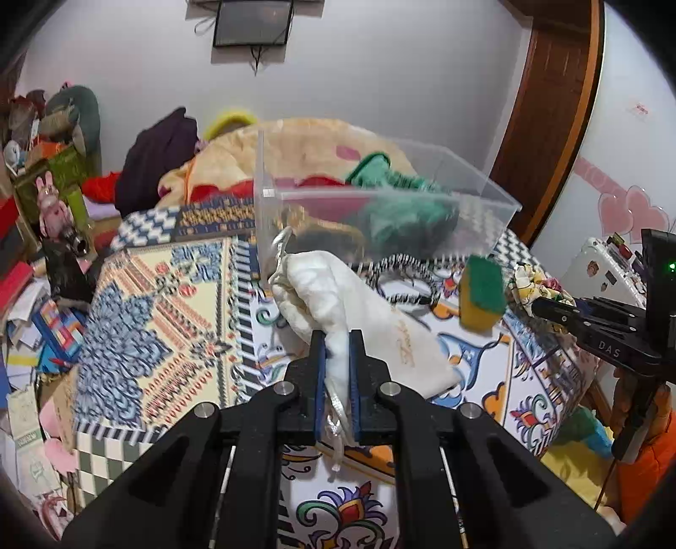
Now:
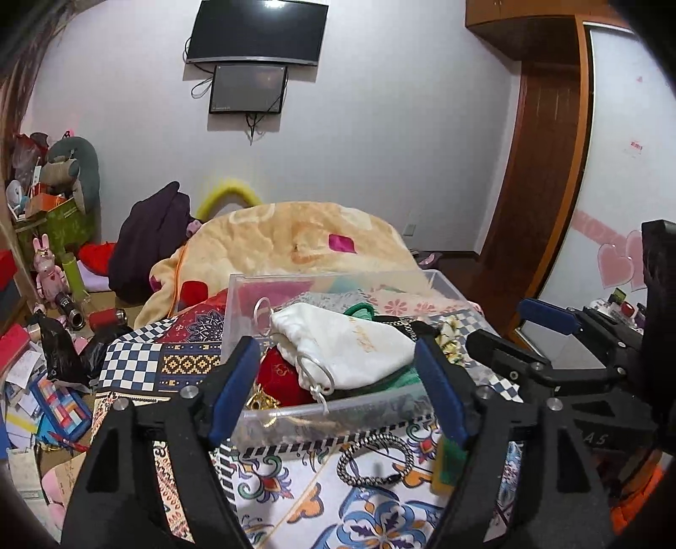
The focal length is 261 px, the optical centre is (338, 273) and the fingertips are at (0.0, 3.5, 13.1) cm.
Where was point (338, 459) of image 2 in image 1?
[364, 282]
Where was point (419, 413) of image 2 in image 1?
[438, 255]
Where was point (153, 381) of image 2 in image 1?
[170, 234]
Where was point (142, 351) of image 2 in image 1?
[158, 214]
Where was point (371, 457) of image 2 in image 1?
[396, 284]
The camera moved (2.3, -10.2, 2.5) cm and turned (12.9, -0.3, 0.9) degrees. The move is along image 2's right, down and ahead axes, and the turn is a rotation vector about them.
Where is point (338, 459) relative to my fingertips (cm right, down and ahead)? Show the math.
In image 1: (364, 282)
Lens distortion: too large to triangulate
Estimated depth ≈ 17.9 cm
Right of the camera ≈ 0.0 cm
Down from the camera ≈ 15.7 cm
From the fingertips = (right, down, depth) − fingertips = (0.0, 15.7, 17.9) − (0.0, 3.5, 13.1) = (0.0, 12.2, 4.8) cm
Would the fingertips close on that exact spot? no
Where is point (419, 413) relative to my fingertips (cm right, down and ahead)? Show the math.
In image 1: (438, 255)
Lens distortion: too large to triangulate
Estimated depth ≈ 21.2 cm
Right of the camera ≈ 7.7 cm
Down from the camera ≈ 13.3 cm
From the fingertips = (right, down, depth) − fingertips = (7.7, 13.3, 21.2) − (0.0, 3.5, 13.1) = (7.7, 9.8, 8.1) cm
Would the fingertips close on that exact spot? no
